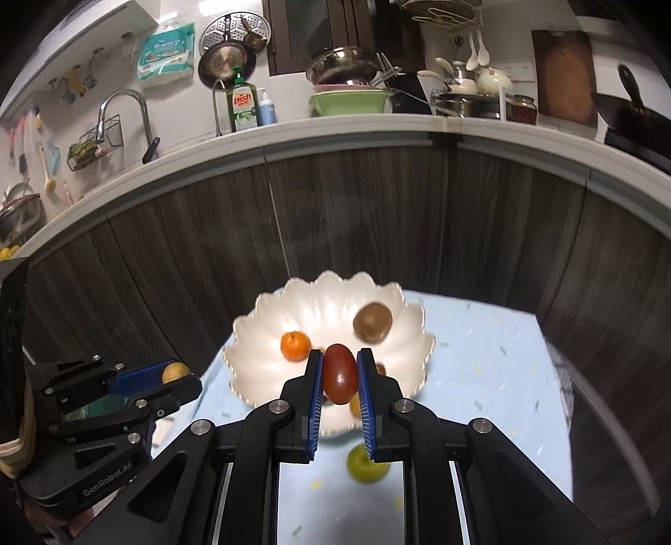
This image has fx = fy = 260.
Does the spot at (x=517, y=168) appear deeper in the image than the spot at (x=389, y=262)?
No

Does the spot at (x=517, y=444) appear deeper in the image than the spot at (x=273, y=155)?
No

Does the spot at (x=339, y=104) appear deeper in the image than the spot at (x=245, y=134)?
Yes

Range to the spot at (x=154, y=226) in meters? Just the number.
0.448

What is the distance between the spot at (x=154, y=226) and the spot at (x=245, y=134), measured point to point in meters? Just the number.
0.280

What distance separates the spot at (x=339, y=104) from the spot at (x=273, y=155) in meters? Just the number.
0.405

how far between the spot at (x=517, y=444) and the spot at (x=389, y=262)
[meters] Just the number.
0.544

